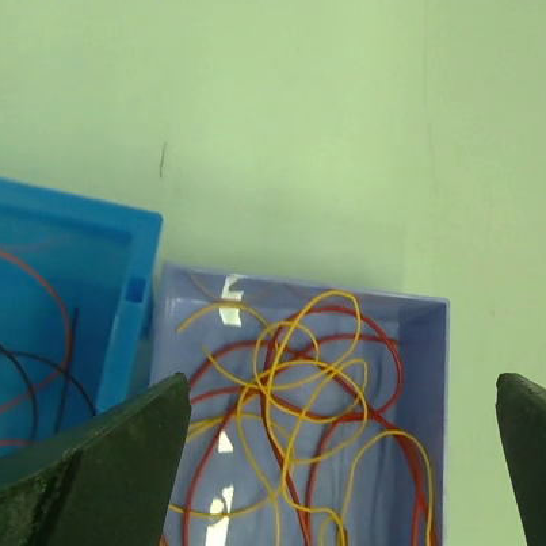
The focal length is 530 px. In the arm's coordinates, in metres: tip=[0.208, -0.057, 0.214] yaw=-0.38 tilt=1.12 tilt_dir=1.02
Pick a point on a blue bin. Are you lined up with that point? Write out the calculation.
Blue bin: pixel (27, 264)
Where the gripper would land if lowered straight down: (243, 412)
Offset right in the picture ≈ -0.122 m
Offset up in the picture ≈ 0.076 m
Picture right, in the arm's axes = (cos(yaw), sin(yaw)) = (cos(-0.38), sin(-0.38)) = (0.929, -0.371)
Picture up, in the arm's axes = (-sin(yaw), cos(yaw)) = (0.371, 0.929)
Move = offset right × picture right + offset up × picture up = -0.122 × (0.929, -0.371) + 0.076 × (0.371, 0.929) = (-0.085, 0.116) m
Target = tip + move = (0.208, -0.057) + (-0.085, 0.116) = (0.123, 0.059) m
Distance to move = √((-0.085)² + 0.116²) = 0.144 m
Lined up (within 0.02 m)? 0.144 ≥ 0.02, so no
